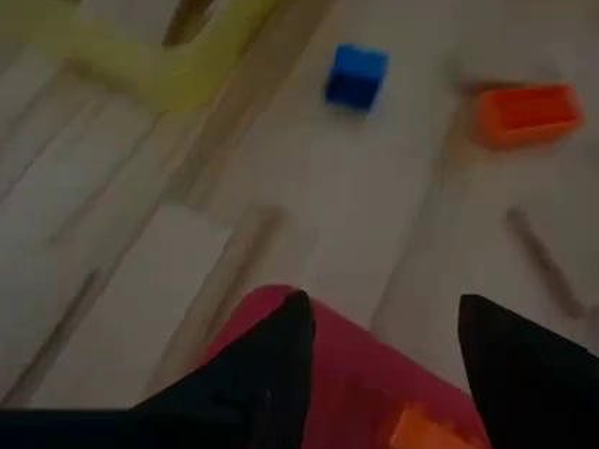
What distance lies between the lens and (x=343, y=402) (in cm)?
24.2

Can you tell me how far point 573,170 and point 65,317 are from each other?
1.062ft

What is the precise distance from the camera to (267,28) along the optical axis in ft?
1.042

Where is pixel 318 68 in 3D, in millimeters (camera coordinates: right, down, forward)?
(13, -103, 311)

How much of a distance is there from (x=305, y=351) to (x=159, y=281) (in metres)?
0.180

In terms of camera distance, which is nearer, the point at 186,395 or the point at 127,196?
the point at 186,395

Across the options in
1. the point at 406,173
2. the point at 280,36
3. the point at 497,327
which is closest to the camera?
the point at 497,327

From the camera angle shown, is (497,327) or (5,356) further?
(5,356)

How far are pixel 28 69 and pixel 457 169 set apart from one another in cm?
26.5

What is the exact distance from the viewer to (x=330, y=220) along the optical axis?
276mm

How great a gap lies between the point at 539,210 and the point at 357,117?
0.134 meters

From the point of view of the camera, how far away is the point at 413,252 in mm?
274

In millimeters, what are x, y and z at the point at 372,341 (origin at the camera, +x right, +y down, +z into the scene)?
(40, 65, 254)

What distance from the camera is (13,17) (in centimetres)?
27.8

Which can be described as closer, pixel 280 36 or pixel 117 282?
pixel 117 282

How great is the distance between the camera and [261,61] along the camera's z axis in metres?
0.308

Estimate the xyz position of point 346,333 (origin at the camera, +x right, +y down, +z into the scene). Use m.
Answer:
(0.026, 0.060, 0.254)

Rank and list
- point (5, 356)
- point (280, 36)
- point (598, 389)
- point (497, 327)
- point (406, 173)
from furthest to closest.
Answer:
point (280, 36)
point (406, 173)
point (5, 356)
point (497, 327)
point (598, 389)

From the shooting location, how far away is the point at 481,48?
332 millimetres

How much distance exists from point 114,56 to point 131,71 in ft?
0.034

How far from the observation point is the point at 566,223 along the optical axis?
29.0 centimetres

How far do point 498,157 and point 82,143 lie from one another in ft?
0.841

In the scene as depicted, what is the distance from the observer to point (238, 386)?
0.209 feet
